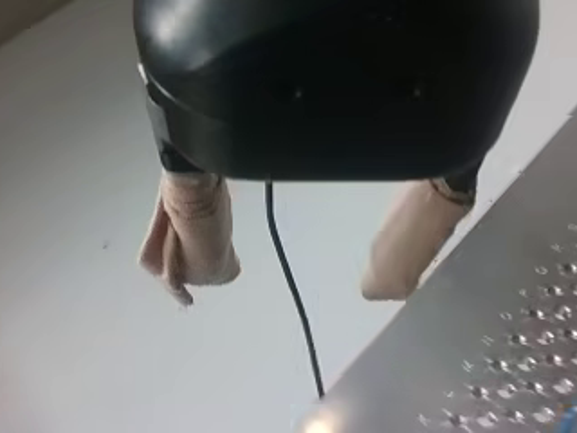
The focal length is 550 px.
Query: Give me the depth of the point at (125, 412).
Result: In this image, the depth of the point at (125, 412) is roughly 104.8cm.
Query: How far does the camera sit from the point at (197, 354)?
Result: The point at (197, 354) sits 110.0cm from the camera.
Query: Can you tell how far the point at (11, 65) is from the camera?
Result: Along the camera's viewing axis, the point at (11, 65) is 195.5cm out.
